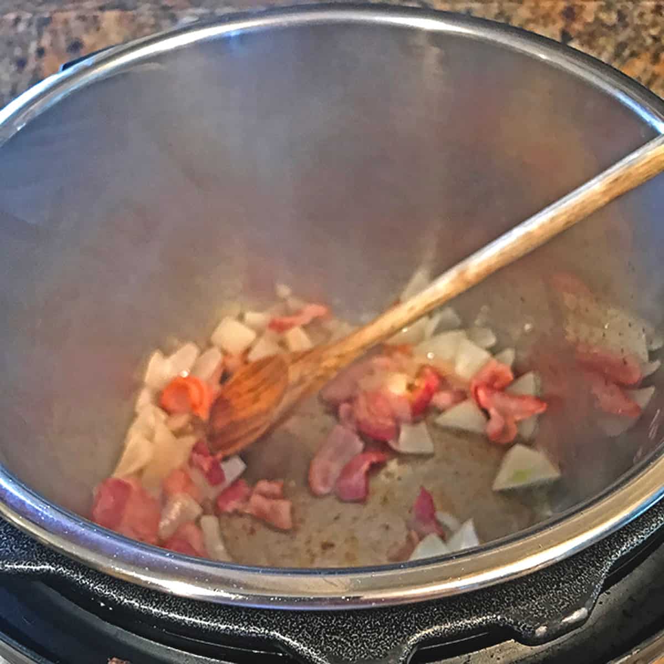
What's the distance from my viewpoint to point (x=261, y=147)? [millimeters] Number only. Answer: 462
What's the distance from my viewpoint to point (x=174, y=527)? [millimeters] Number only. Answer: 430
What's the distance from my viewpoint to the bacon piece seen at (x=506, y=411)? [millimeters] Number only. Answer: 466
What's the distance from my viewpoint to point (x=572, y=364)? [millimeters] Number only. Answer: 451
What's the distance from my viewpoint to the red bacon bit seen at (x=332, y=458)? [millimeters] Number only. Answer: 464
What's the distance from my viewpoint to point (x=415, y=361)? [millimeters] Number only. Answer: 491
